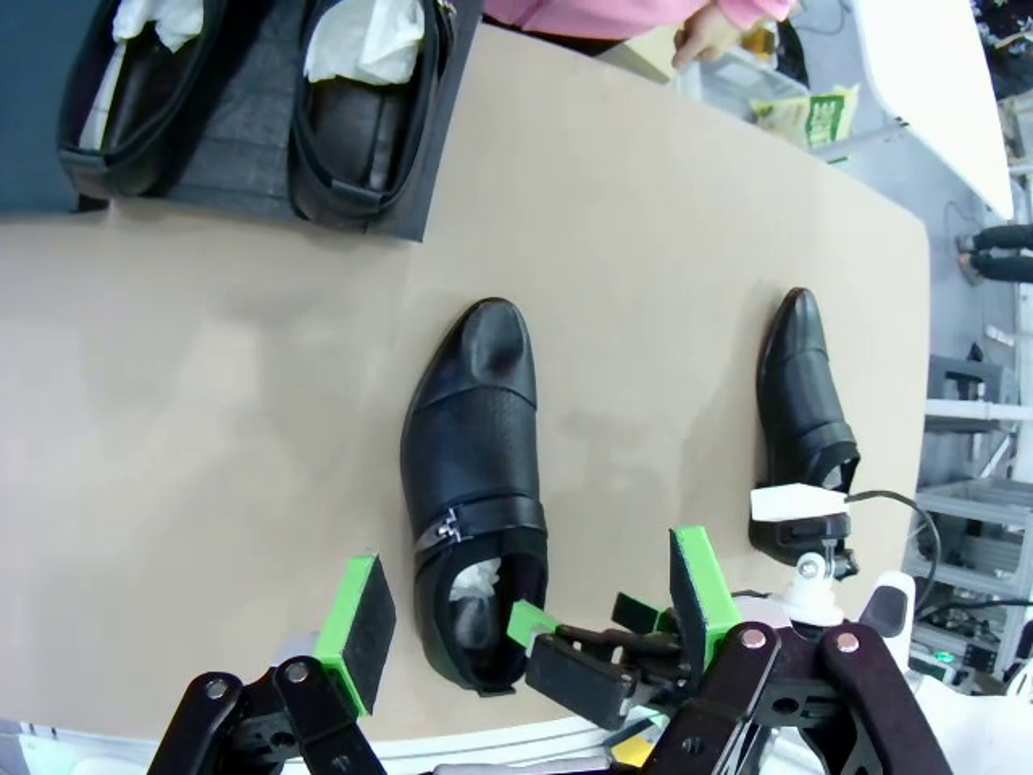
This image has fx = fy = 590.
Give your best guess for how wide the shoe at (468,436) is. Roughly is fine. -> 9 cm
Determine the length of the shoe at (468,436). Roughly is fine. -> 26 cm
Which one's nearer, the shoe at (468,436) or the white paper at (363,41)? -> the white paper
Can you measure the shoe at (468,436) to the white paper at (363,41)? Roughly is fine. -> 25 cm
